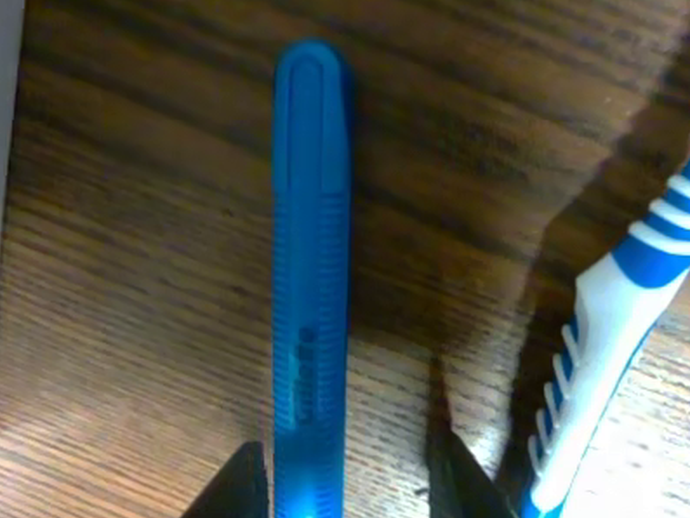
Kindly provide the distance between the blue ribbed handle at (310, 266) and the blue-and-white toothbrush at (626, 320). Use mm.
=> 47
How far away does the blue-and-white toothbrush at (626, 320) sit from the point where this was shot? Use mm.
=> 83
What's the distance to the blue ribbed handle at (310, 266) from the camera position? Use mm.
=> 83
Find the depth of the surface at (398, 94). Use mm.
=> 84
